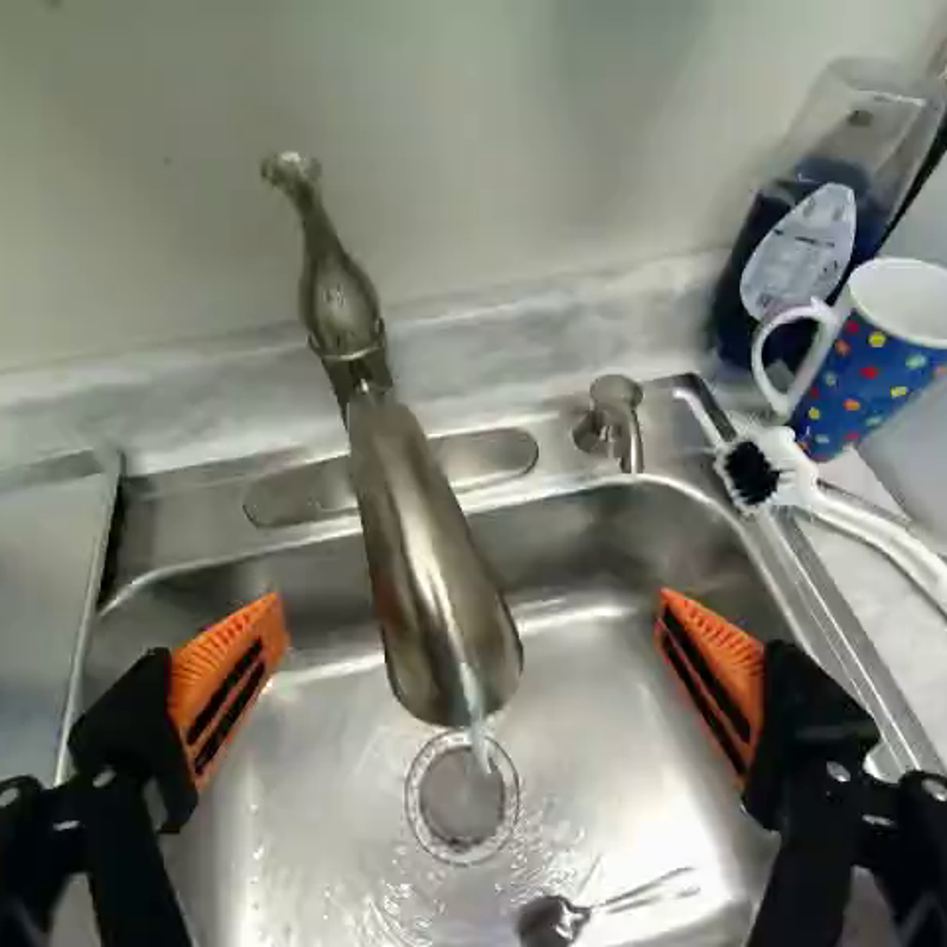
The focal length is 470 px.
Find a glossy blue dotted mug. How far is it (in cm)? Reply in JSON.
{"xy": [902, 324], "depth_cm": 31.7}
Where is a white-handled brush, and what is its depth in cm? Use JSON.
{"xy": [766, 472], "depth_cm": 36.1}
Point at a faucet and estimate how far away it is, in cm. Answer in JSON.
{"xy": [450, 636], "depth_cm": 15.7}
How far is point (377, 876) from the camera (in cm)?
44.2
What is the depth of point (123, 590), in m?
0.376
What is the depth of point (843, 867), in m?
0.085
